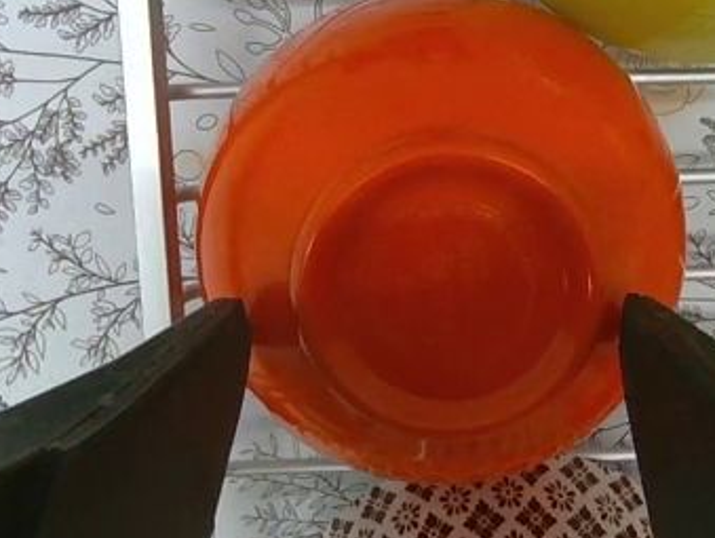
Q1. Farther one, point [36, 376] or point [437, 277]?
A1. Point [36, 376].

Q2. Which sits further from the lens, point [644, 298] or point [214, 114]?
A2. Point [214, 114].

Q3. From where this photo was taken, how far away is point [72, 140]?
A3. 24.2 cm.

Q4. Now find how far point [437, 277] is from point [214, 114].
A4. 12.1 cm.

